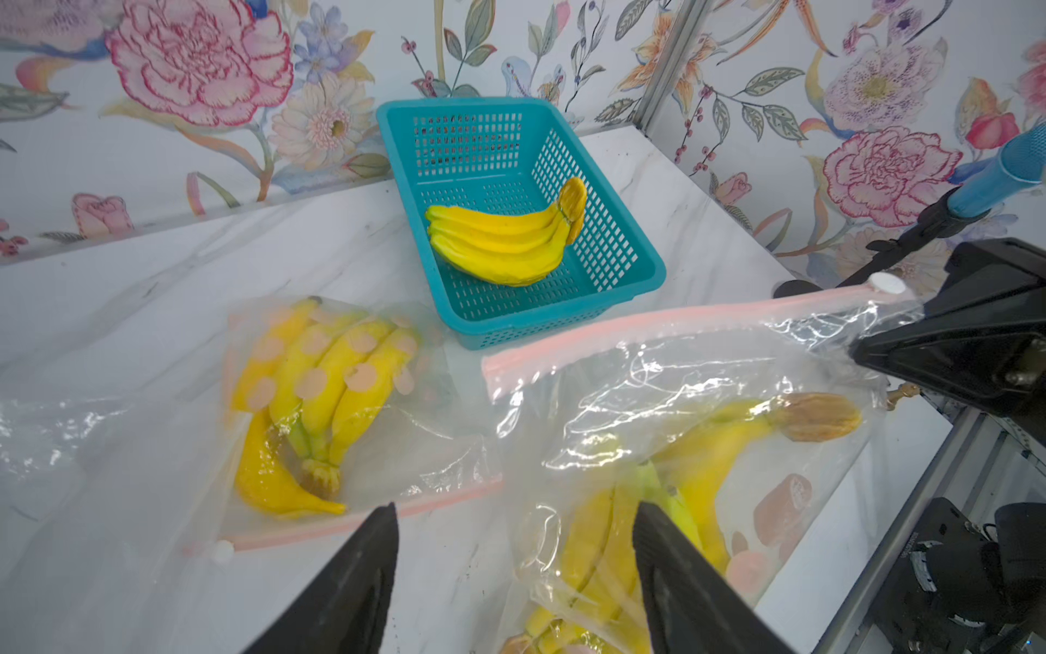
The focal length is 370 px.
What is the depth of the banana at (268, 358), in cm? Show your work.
True span ≈ 10.7 cm
Opposite edges: (240, 410), (302, 300)
Span in pixels = √((302 - 240)² + (410 - 300)²) = 126 px
Distance = focal length × true span / span in pixels = 370 × 10.7 / 126 = 31.4 cm
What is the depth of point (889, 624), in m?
0.36
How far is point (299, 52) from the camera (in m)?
0.41
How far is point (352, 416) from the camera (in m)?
0.29
